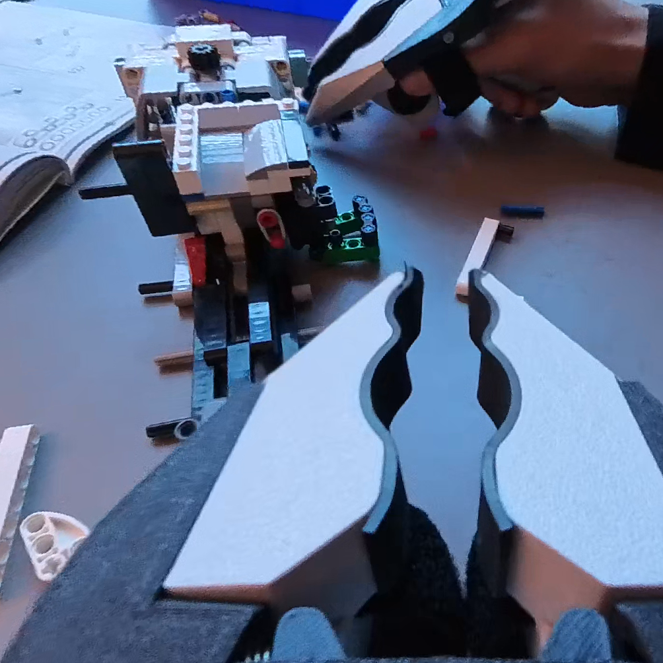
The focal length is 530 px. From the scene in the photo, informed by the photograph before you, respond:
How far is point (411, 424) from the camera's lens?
7.88 inches

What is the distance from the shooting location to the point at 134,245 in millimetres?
280

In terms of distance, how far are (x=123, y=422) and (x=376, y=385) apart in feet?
0.473

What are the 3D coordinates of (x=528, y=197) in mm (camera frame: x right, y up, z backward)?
(114, 77, -286)

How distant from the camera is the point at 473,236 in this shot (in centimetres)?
26.7

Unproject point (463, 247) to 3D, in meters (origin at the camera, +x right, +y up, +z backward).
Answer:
(0.069, 0.043, -0.262)

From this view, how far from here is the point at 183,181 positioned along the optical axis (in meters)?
0.211

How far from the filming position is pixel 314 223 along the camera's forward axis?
0.242 meters

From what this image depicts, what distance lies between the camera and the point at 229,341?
0.212 m

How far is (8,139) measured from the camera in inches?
12.85

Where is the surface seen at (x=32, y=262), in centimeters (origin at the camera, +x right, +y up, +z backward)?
(-12.8, 3.1, -27.7)

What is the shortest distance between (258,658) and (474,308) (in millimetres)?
86

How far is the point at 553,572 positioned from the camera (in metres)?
0.062

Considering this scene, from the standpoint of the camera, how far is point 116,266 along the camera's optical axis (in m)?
0.271
